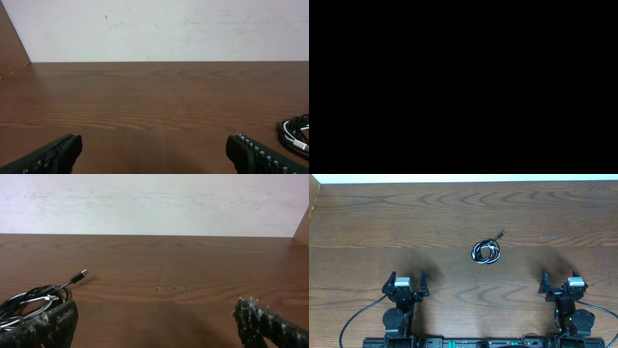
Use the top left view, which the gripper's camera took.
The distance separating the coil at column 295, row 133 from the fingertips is 0.320 m.
